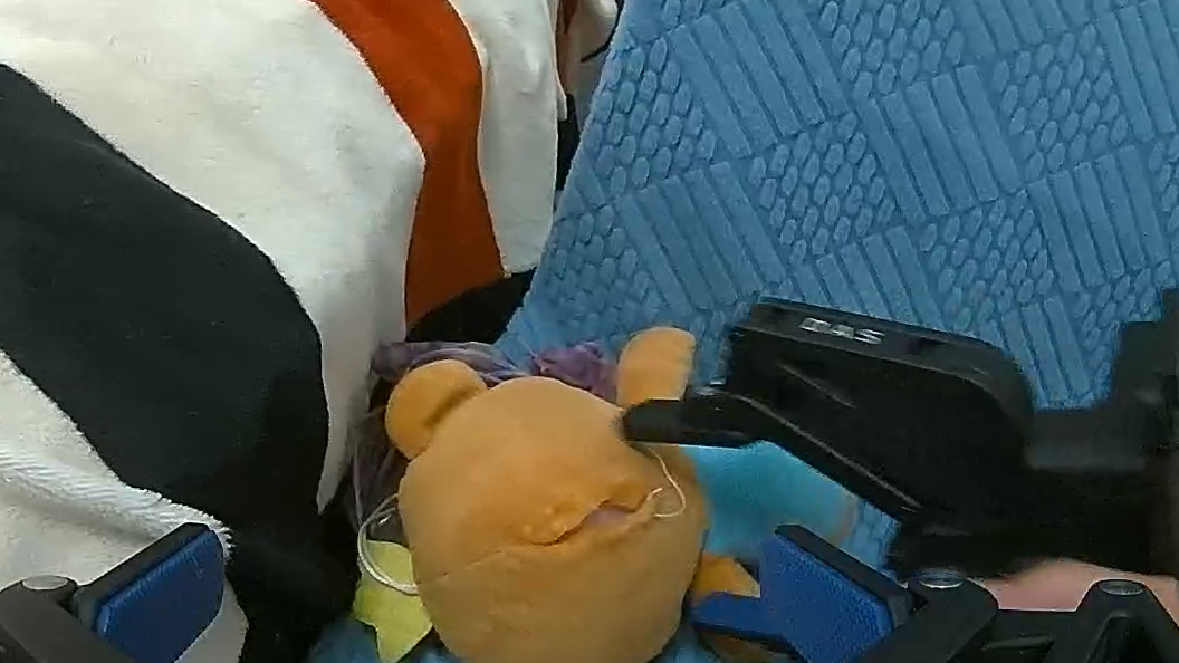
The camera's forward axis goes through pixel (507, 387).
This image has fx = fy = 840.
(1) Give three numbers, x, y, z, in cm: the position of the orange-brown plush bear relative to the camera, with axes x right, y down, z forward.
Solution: (1.8, 6.2, 26.9)
